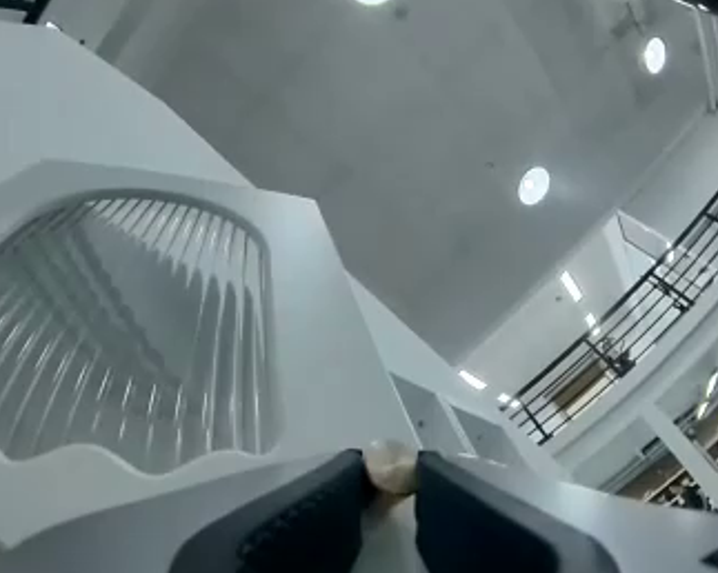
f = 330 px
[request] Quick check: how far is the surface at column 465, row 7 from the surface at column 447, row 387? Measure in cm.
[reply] 470.3 cm
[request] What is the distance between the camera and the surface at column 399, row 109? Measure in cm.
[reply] 424.0 cm
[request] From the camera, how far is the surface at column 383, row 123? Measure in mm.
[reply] 4324 mm
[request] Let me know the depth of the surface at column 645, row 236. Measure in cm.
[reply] 466.0 cm
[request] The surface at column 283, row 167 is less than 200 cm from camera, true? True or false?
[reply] false
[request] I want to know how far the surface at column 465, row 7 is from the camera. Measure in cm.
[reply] 353.8 cm
